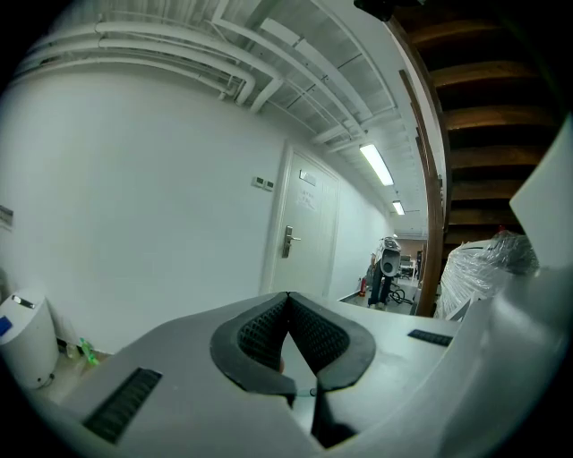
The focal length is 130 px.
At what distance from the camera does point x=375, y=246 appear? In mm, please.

3592 mm

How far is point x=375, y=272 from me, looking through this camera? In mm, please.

2231 mm

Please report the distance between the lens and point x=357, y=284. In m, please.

2.851 m

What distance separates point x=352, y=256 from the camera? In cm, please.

260.1 cm

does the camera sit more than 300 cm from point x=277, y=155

nope

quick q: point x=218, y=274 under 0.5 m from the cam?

nope

